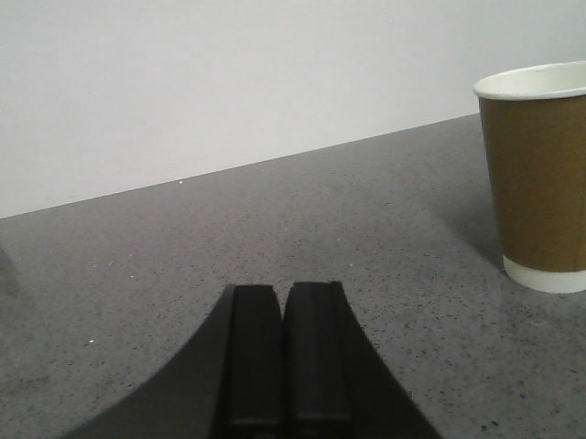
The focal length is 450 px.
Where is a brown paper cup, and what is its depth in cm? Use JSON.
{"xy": [535, 173], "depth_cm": 26.2}
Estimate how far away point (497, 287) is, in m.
0.30
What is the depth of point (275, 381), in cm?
8.1
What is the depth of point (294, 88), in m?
0.69
